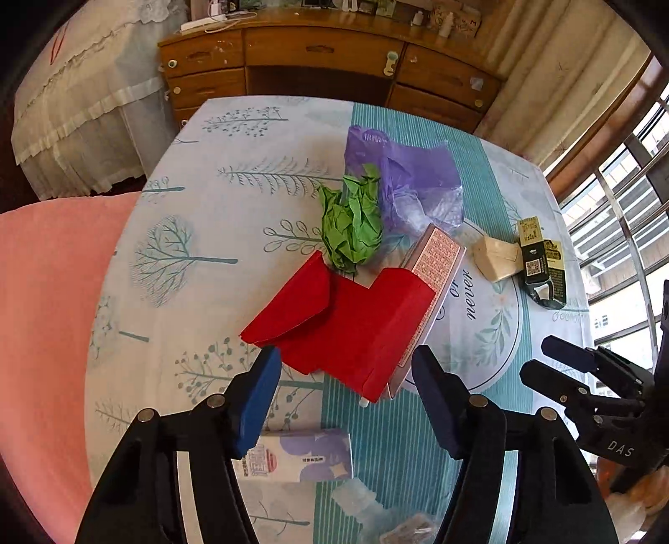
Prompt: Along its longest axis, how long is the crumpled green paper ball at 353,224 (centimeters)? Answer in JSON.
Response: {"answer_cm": 8.4}

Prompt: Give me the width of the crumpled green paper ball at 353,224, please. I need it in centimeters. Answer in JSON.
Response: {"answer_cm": 4.9}

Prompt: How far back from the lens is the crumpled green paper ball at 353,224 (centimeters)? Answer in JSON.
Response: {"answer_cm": 19.4}

